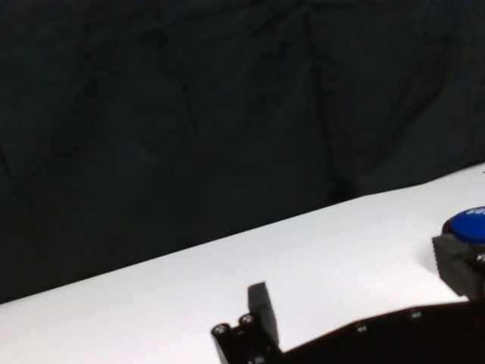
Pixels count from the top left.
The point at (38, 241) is 2.6 inches above the tabletop.
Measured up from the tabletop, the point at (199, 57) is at 8.7 inches.
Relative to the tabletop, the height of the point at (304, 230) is 0.0 inches.
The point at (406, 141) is 2.4 inches above the tabletop.
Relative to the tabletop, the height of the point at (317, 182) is 1.3 inches.
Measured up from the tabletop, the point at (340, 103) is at 5.1 inches.
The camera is 7.9 inches above the tabletop.
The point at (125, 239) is 1.5 inches above the tabletop.
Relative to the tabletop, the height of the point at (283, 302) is 0.0 inches.
